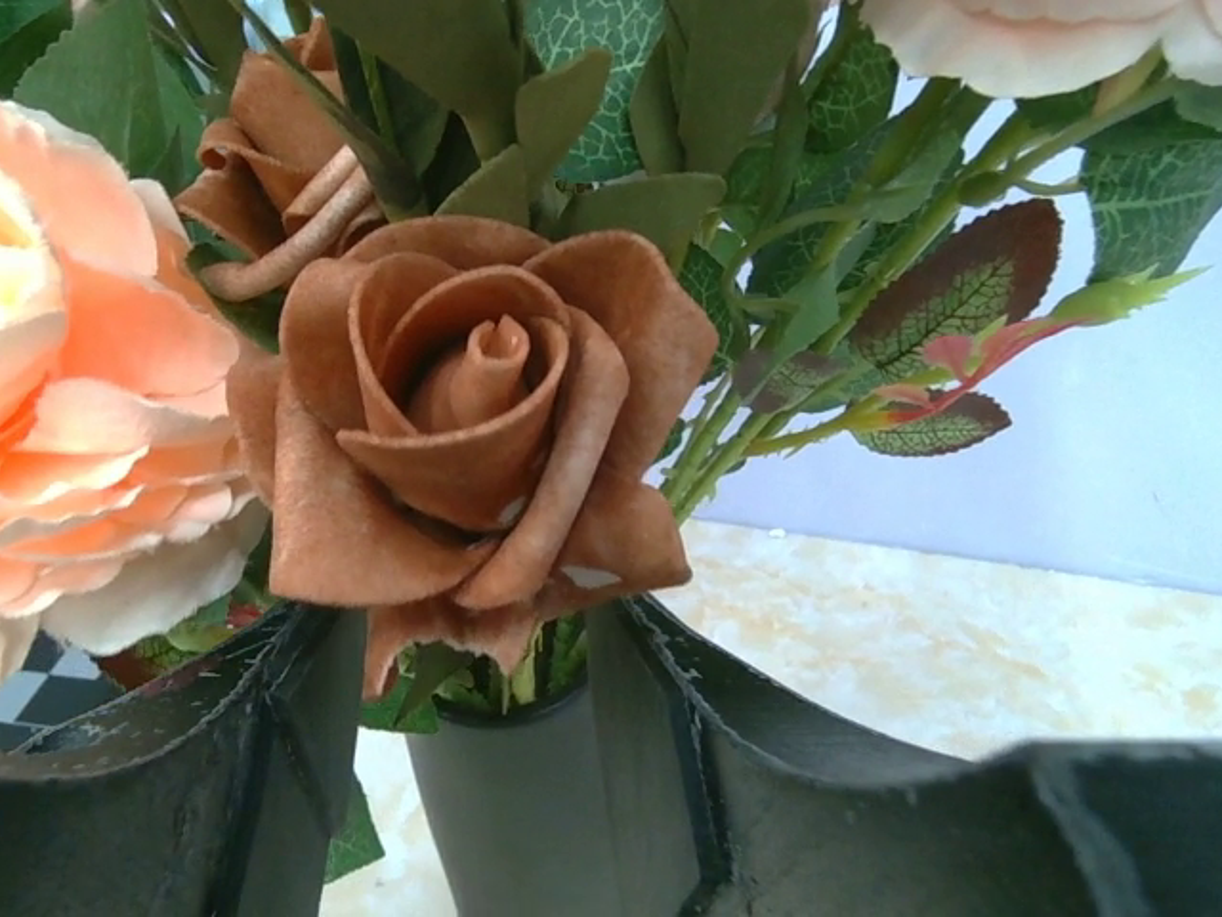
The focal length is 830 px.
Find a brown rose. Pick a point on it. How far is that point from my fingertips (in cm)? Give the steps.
Where the fingertips would meet: at (471, 578), depth ≈ 14.9 cm
Brown rose: at (461, 405), depth ≈ 7.9 cm
Ahead = object depth - fingertip depth = 7.9 - 14.9 = -7.0 cm
Right of the fingertips ≈ 0.1 cm
Down from the fingertips ≈ -2.6 cm
Distance = √(ahead² + right² + down²) = √((-7.0)² + 0.1² + (-2.6)²) = 7.5 cm
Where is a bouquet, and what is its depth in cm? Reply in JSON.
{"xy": [231, 306], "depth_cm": 10.1}
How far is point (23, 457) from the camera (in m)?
0.086
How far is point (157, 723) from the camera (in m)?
0.078
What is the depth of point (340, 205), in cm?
9.6
